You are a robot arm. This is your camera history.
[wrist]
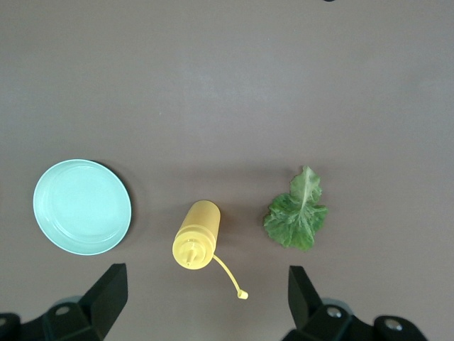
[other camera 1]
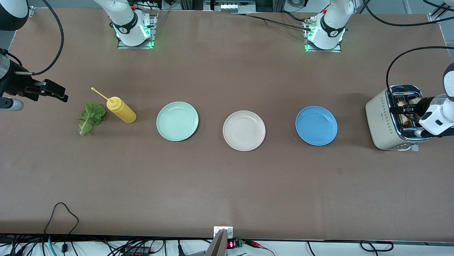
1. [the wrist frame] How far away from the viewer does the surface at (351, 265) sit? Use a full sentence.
The surface at (351, 265) sits 57.5 cm from the camera.
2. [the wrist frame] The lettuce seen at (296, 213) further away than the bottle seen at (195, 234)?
yep
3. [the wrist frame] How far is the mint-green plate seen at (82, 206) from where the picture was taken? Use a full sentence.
The distance between the camera and the mint-green plate seen at (82, 206) comes out to 56.2 cm.
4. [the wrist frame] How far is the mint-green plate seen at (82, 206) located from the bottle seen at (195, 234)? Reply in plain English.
Straight-line distance, the mint-green plate seen at (82, 206) to the bottle seen at (195, 234): 30.2 cm.
